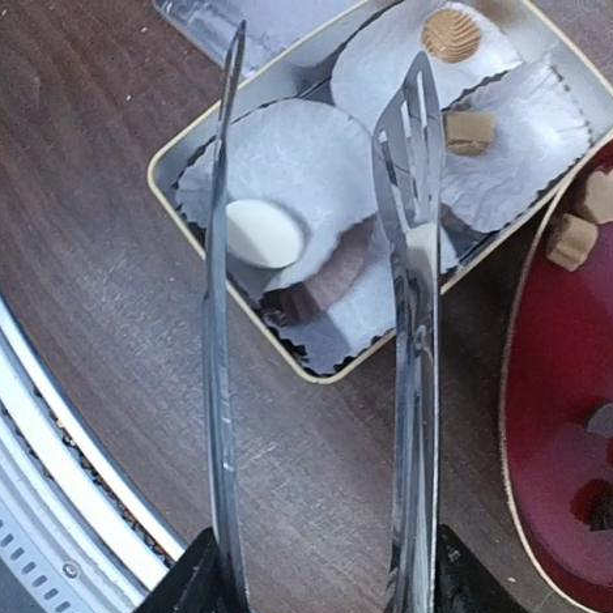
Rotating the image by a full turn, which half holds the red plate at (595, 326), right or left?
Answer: right
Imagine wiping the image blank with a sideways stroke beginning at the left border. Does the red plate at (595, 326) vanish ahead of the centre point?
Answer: no
